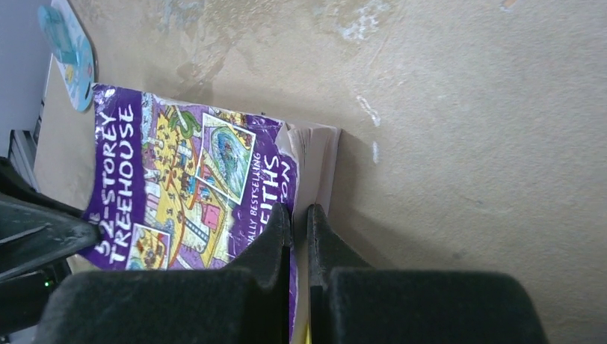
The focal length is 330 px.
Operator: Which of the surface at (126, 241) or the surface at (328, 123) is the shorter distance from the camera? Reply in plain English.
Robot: Should be the surface at (328, 123).
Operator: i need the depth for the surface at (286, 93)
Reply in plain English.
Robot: Roughly 0.175 metres.
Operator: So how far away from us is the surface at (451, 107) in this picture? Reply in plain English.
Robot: Around 0.124 metres.
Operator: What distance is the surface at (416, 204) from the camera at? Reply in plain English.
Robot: Approximately 0.134 metres.
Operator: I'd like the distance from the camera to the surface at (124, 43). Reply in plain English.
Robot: About 0.286 metres from the camera.
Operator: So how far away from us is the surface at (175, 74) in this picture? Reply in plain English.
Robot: Maybe 0.239 metres.
